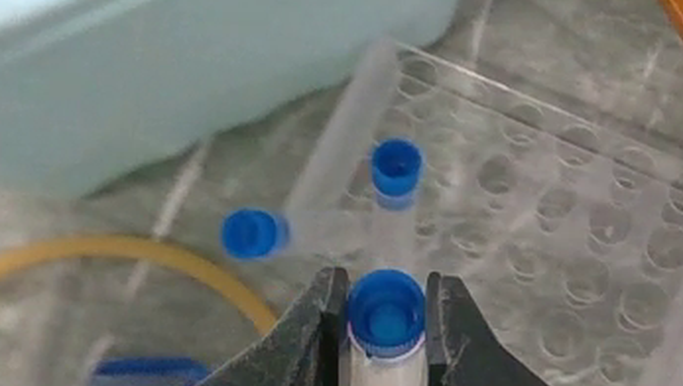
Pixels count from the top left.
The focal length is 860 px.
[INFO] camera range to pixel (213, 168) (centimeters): 32
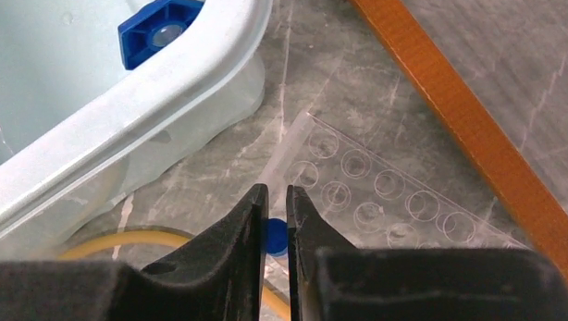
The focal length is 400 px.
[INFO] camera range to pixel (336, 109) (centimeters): 23
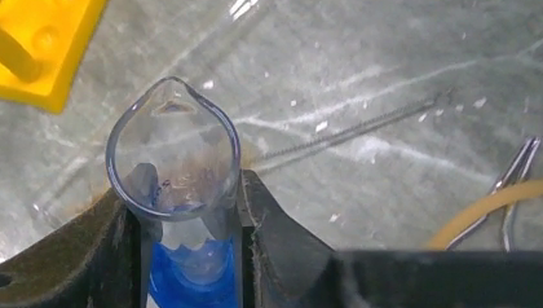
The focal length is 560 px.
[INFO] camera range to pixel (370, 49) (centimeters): 31
